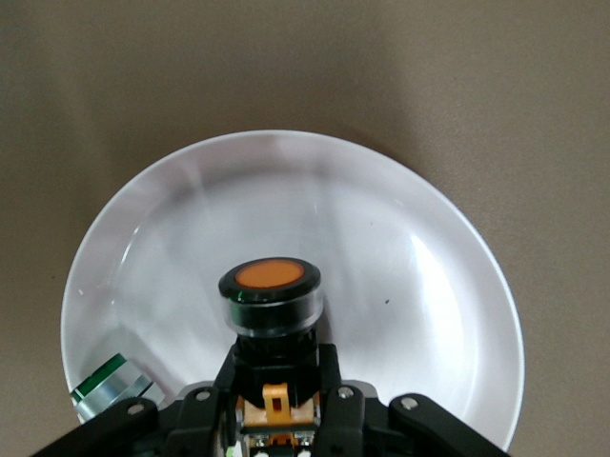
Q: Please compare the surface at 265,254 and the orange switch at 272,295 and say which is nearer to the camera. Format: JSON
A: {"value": "orange switch at 272,295"}
